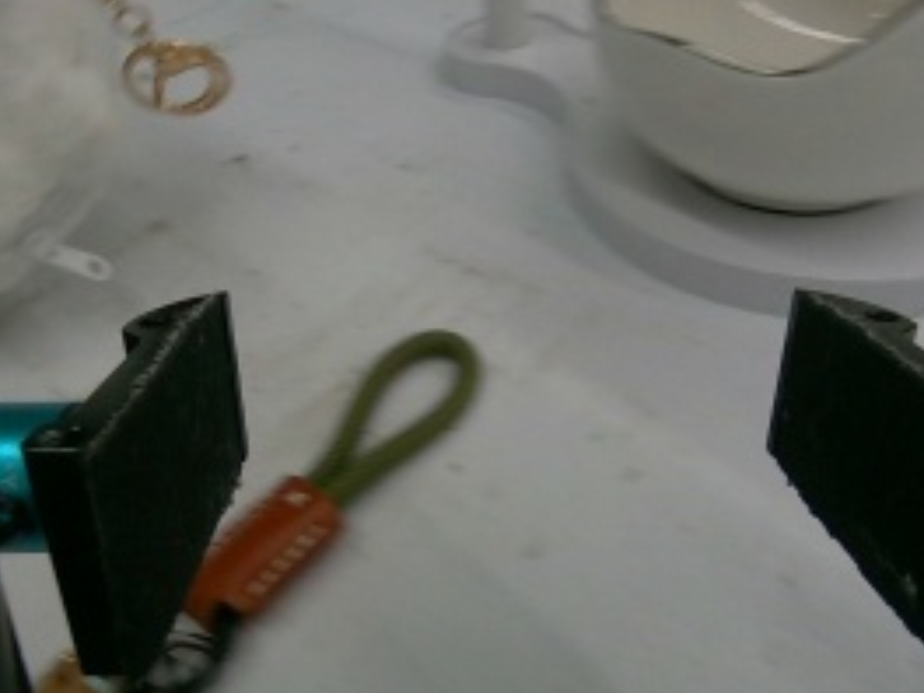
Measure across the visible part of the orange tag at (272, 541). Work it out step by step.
Real span ~ 3.8 cm
Edges: (196, 619), (319, 495)
Apparent span = sqrt((319 - 196)**2 + (619 - 495)**2) = 175 px
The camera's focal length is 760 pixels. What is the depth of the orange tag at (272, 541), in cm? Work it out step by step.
Distance from the camera = focal length * real span / apparent span = 760 * 3.8 / 175 = 16.5 cm
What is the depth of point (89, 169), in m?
0.232
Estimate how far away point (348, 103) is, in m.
0.350
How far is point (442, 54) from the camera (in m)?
0.374
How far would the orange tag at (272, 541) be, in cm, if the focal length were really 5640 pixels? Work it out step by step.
Distance from the camera = focal length * real span / apparent span = 5640 * 3.8 / 175 = 122.5 cm
